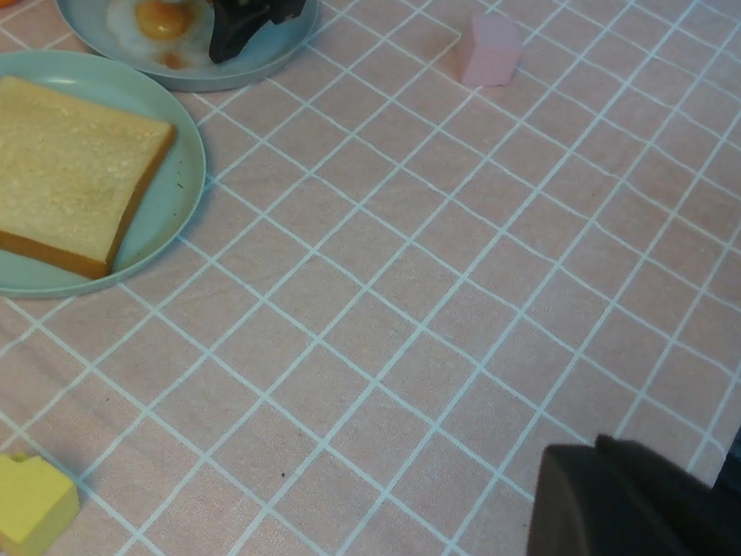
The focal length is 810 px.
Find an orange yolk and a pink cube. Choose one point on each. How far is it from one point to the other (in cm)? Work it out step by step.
Orange yolk: at (164, 20), depth ≈ 56.5 cm
Pink cube: at (486, 47), depth ≈ 55.9 cm
Gap in the image plane ≈ 22.4 cm
Depth gap = 56.5 - 55.9 = 0.6 cm
Distance = √(gap in the image plane² + depth gap²) = √(22.4² + 0.6²) = 22.4 cm
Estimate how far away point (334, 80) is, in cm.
57.5
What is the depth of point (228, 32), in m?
0.521
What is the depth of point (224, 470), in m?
0.407
